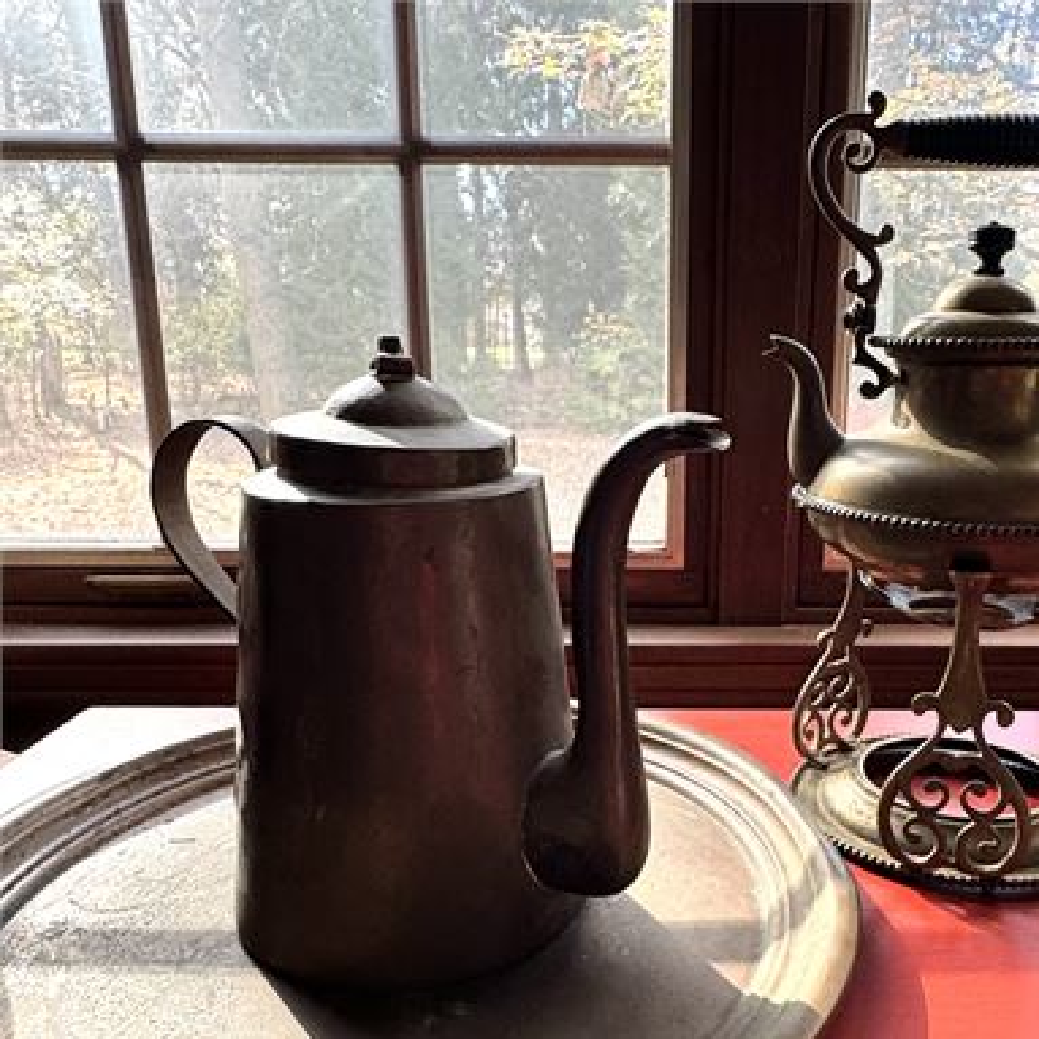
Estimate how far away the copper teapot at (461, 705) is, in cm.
44.7
